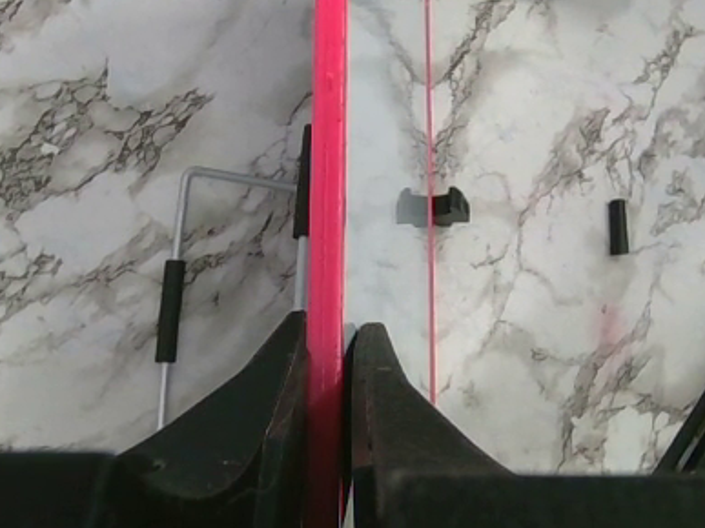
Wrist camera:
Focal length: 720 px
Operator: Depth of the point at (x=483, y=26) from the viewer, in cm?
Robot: Its depth is about 49.6 cm.
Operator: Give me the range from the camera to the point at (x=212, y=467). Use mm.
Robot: I'd estimate 75 mm.
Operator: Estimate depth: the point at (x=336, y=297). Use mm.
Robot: Estimated at 120 mm.
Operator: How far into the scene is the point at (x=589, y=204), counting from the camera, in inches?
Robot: It's 20.1 in away.
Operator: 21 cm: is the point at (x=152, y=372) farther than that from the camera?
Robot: yep
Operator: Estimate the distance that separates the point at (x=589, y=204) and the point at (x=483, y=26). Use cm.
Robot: I'd say 14.8 cm.
